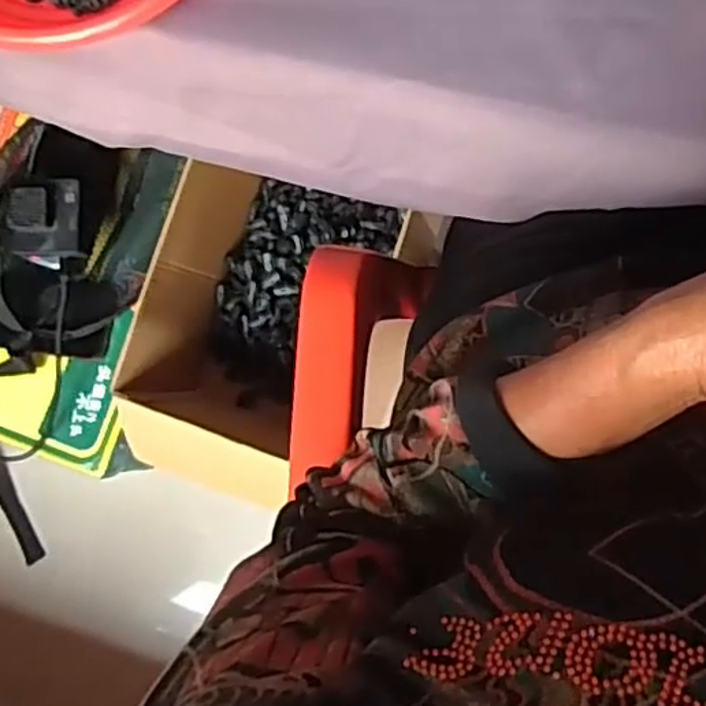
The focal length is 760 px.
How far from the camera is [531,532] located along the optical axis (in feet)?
0.90

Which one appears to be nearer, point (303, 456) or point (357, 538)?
point (357, 538)

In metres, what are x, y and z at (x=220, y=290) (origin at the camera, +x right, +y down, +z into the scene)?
(-0.151, -0.077, 0.933)

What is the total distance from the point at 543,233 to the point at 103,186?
2.009ft

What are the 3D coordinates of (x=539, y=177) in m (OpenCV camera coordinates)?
(0.097, -0.090, 0.375)

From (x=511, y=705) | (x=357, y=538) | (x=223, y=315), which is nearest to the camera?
(x=511, y=705)

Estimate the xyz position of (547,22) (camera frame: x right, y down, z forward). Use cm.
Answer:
(9.7, -16.3, 35.6)

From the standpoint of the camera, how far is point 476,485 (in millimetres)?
284

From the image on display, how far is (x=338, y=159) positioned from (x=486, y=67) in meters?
0.10

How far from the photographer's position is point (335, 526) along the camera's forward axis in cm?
30.9

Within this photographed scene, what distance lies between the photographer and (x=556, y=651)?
20.6 cm

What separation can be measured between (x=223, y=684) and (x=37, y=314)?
0.74 m

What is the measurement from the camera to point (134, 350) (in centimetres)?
81.1

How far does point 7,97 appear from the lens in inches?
19.35

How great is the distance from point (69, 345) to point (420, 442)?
2.098 feet

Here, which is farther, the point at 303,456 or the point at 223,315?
the point at 223,315

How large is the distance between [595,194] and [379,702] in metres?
0.27

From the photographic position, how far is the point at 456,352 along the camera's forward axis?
1.383 feet

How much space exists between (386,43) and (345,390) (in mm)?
179

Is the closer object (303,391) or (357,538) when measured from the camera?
(357,538)

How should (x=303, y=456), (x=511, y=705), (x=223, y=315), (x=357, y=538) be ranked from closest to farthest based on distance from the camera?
(x=511, y=705)
(x=357, y=538)
(x=303, y=456)
(x=223, y=315)

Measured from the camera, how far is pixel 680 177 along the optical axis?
0.35 meters

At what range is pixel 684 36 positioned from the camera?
0.34m
